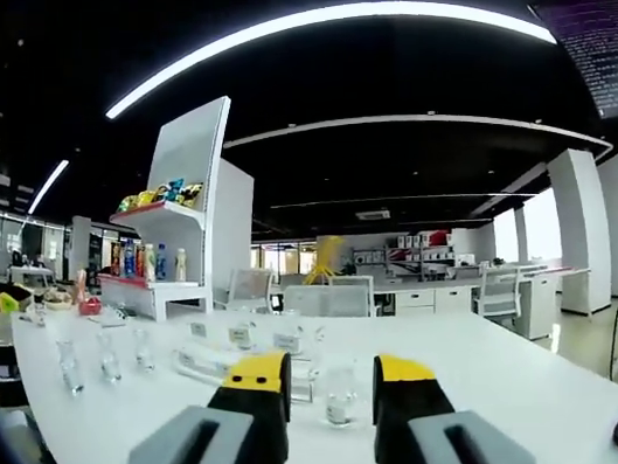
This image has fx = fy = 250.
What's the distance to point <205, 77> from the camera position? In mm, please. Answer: 2180 millimetres
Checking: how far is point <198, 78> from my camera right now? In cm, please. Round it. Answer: 217 centimetres
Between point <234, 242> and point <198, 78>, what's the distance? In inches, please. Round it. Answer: 91 inches
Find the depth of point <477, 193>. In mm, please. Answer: 4352 millimetres
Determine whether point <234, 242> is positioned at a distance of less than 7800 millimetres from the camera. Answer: yes
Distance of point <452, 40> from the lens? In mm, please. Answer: 1459 millimetres
